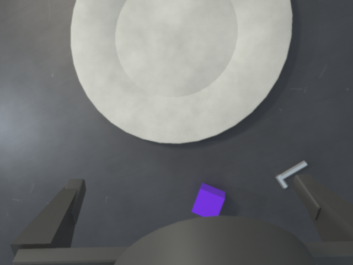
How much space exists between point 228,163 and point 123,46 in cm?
18.8

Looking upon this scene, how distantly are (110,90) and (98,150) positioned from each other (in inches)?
3.11

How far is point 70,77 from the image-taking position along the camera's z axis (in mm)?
368

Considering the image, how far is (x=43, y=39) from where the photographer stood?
14.64 inches

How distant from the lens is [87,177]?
37.3cm

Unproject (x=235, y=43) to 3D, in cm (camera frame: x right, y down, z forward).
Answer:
(6.5, -9.9, 32.8)

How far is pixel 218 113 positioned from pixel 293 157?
3.75 inches

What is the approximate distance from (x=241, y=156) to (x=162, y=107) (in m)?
0.108

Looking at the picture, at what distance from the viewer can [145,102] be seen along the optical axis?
0.345 meters

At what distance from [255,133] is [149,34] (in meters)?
0.169

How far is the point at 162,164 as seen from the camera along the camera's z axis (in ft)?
1.163

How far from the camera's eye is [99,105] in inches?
13.66

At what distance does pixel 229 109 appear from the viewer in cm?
32.4

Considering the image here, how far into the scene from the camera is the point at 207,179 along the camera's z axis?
34.6 centimetres

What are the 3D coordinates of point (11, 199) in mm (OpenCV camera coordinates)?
(-232, 95, 395)

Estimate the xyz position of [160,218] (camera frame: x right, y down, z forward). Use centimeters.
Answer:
(-2.0, 10.6, 35.9)

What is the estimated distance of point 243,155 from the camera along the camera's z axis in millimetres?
337
